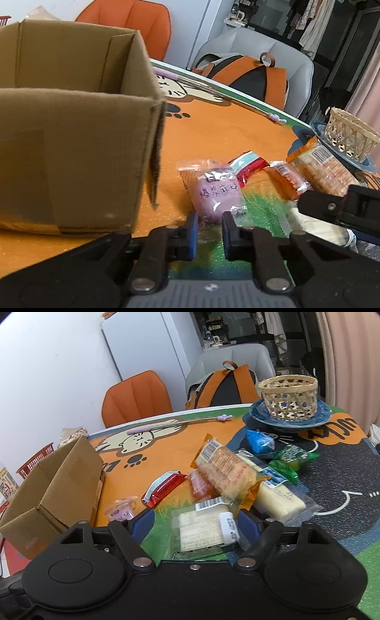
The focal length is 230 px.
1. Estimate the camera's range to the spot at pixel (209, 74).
74.2 cm
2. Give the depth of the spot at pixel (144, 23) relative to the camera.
93.7 cm
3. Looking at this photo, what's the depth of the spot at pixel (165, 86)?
38.9 cm
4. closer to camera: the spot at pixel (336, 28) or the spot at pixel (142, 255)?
The spot at pixel (142, 255)
